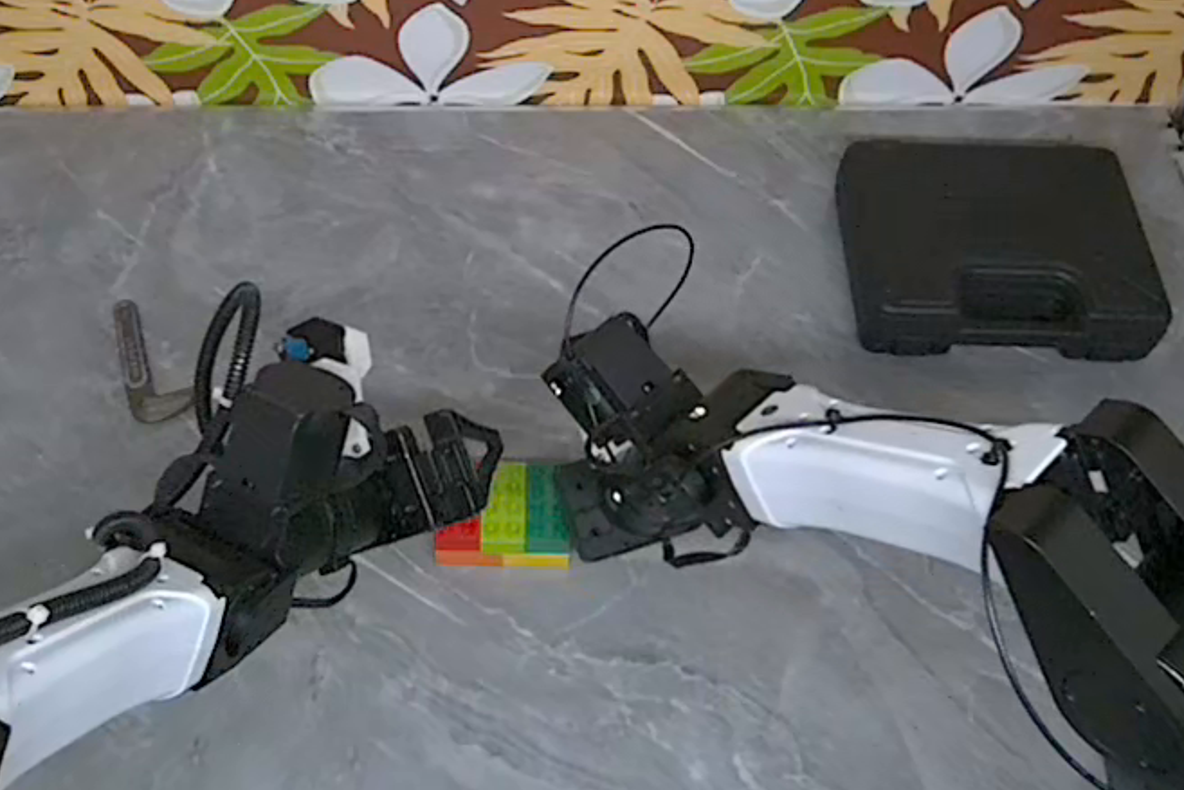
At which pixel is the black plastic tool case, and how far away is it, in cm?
(943, 260), 106.8 cm
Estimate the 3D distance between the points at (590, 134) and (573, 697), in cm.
53.1
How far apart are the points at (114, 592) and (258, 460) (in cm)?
12.2
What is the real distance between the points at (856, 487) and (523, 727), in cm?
36.8
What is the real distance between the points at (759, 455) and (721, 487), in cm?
3.3
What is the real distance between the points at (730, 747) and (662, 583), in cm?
11.8
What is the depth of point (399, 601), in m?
0.935
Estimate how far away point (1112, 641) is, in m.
0.505
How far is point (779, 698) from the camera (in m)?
0.893
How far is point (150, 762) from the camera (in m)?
0.867
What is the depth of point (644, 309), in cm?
110.1
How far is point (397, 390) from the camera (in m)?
1.050
